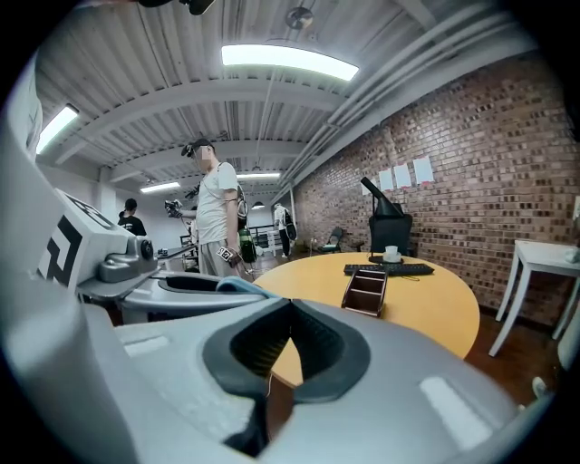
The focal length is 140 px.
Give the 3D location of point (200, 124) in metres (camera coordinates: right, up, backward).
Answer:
(-1.667, 1.960, -1.863)

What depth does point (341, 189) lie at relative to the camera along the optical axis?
8.859ft

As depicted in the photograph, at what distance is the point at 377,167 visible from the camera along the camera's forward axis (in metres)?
1.769

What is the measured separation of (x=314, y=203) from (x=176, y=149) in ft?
12.362

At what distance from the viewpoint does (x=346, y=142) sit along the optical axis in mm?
2253

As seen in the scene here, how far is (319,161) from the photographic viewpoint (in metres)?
3.260

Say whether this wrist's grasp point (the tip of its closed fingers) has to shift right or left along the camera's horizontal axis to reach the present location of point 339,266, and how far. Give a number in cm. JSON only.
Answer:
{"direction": "right", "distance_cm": 30.2}

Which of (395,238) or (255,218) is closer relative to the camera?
(395,238)

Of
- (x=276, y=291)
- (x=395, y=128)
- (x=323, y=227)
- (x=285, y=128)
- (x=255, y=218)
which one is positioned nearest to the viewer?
(x=276, y=291)

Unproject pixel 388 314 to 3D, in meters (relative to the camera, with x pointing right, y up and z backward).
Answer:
(0.287, -0.249, -0.317)

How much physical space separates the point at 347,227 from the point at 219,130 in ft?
10.724

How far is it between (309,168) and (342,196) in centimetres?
167.6

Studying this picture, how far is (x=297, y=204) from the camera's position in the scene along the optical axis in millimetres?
5119

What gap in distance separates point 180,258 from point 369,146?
19.559 ft

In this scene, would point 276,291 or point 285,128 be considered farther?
point 285,128

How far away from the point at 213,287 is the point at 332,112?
3086 mm

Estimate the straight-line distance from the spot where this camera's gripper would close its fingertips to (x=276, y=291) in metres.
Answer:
0.531

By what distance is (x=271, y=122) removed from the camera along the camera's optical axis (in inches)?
88.70

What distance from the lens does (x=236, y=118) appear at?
1.957m

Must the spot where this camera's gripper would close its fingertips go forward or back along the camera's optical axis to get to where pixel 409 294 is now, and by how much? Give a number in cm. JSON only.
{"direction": "forward", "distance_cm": 27.5}

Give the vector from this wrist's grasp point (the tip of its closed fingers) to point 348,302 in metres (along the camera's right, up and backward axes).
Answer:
(0.168, -0.148, -0.236)

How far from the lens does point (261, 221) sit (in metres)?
5.088

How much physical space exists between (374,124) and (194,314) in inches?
103.54

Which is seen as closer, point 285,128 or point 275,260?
point 285,128

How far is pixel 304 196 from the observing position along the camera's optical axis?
14.728 feet

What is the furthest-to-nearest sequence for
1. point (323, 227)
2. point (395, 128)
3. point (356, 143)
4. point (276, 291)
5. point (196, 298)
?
point (323, 227) > point (356, 143) > point (395, 128) > point (276, 291) > point (196, 298)

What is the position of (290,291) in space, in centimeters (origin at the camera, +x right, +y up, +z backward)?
(-0.4, -26.8, -57.4)
